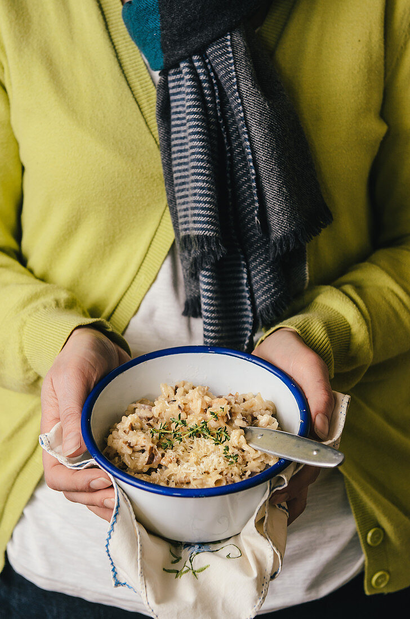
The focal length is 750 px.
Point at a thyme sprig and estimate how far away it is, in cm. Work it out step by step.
Location: (192, 433)
Edges: (150, 428), (228, 439)
Span in pixels = √((228 - 150)² + (439 - 428)²) = 79 px
Real span ≈ 5.8 cm
Distance = focal length · real span / span in pixels = 750 · 5.8 / 79 = 55.1 cm
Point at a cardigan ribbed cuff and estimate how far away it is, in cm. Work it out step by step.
Location: (57, 333)
Edges: (24, 342), (110, 323)
Span in pixels = √((110 - 24)² + (342 - 323)²) = 88 px
Real span ≈ 7.5 cm
Distance = focal length · real span / span in pixels = 750 · 7.5 / 88 = 63.9 cm
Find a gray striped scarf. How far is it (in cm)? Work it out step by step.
Location: (236, 188)
Edges: (221, 37), (250, 346)
Span in pixels = √((250 - 221)² + (346 - 37)²) = 310 px
Real span ≈ 26.9 cm
Distance = focal length · real span / span in pixels = 750 · 26.9 / 310 = 65.1 cm
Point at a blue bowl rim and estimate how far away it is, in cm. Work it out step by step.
Location: (188, 490)
Edges: (83, 433), (310, 416)
Span in pixels = √((310 - 83)² + (433 - 416)²) = 228 px
Real span ≈ 15.4 cm
Distance = focal length · real span / span in pixels = 750 · 15.4 / 228 = 50.7 cm
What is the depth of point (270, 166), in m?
0.623
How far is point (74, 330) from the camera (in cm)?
62.8
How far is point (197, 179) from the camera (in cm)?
62.6
